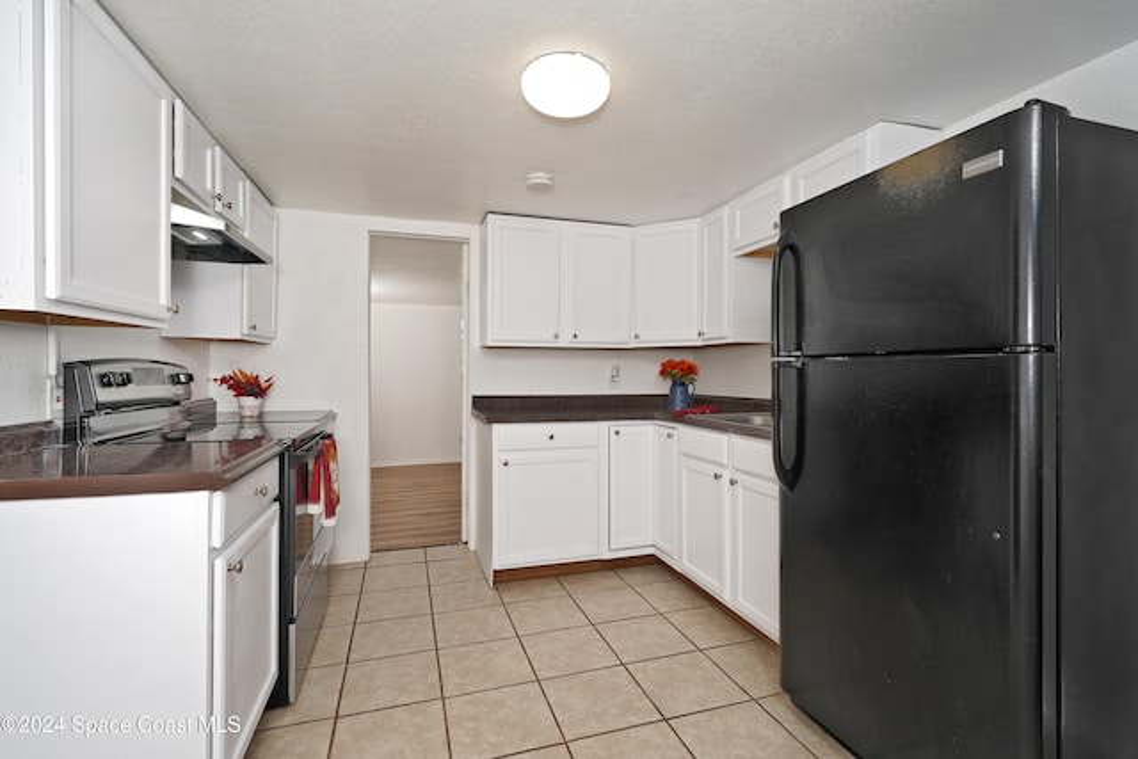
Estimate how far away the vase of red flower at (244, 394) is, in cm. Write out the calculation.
Endpoints: (213, 380), (275, 380)
Real span ≈ 32.0 cm
Span in the image = 275 − 213 = 62 px
Focal length ≈ 520 px
Distance = focal length × real span / span in the image = 520 × 32.0 / 62 = 268.4 cm
